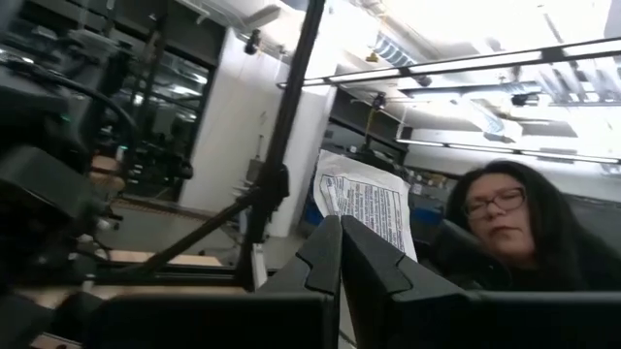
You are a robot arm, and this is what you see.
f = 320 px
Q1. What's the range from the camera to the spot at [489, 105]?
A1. About 3987 mm from the camera.

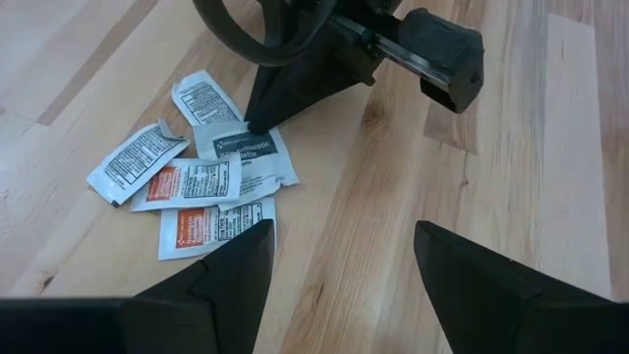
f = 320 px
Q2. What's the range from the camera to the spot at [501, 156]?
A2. About 221 mm from the camera.

